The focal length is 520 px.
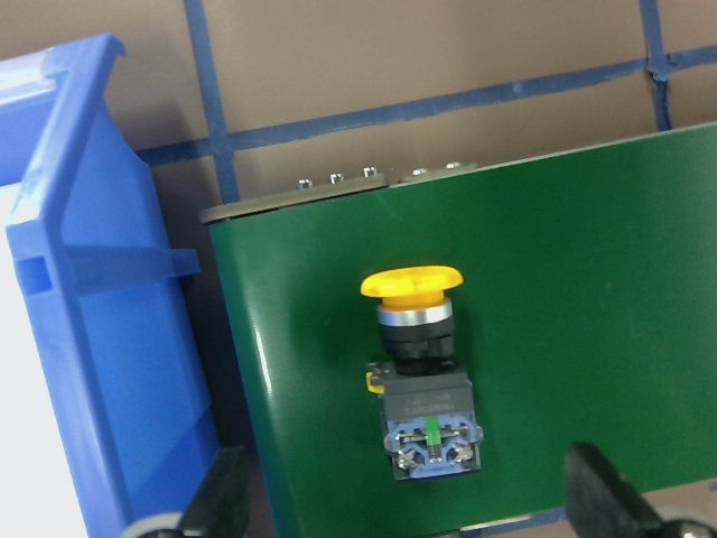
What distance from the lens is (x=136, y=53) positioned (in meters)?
0.284

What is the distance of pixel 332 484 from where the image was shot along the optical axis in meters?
0.223

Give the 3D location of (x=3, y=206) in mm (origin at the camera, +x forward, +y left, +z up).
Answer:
(262, 181, 33)

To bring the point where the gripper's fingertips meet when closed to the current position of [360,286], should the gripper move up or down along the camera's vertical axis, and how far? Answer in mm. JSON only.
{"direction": "up", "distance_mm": 51}

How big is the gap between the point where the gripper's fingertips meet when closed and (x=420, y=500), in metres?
0.075

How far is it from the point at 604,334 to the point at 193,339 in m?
0.200

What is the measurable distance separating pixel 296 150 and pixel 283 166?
11 millimetres

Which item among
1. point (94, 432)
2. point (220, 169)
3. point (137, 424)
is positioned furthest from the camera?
point (220, 169)

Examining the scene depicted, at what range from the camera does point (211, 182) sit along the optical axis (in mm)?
288

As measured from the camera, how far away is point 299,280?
0.719 feet

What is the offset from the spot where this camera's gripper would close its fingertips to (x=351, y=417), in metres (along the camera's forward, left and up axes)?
(0.062, 0.017, -0.005)

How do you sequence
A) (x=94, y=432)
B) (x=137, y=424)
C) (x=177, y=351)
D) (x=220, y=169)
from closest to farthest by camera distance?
(x=94, y=432) < (x=137, y=424) < (x=177, y=351) < (x=220, y=169)

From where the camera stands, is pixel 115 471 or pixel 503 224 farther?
pixel 503 224

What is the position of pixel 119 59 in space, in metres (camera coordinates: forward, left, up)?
(0.284, 0.133, 0.116)

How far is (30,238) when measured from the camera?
0.151m

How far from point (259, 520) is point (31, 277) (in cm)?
19.8

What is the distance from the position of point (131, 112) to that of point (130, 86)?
1.4 centimetres

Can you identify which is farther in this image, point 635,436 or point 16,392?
point 16,392

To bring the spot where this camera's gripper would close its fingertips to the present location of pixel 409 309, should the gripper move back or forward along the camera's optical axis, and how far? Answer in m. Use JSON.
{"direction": "forward", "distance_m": 0.043}

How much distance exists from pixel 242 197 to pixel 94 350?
139 mm

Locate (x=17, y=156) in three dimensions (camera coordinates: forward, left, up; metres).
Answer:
(0.247, 0.165, 0.055)

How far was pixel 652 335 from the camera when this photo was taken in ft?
0.735

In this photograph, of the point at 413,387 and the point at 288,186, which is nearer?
the point at 413,387

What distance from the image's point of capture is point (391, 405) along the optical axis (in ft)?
0.652

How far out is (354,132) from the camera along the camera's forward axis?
0.947 feet

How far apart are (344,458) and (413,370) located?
53mm

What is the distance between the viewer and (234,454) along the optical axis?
0.457 ft
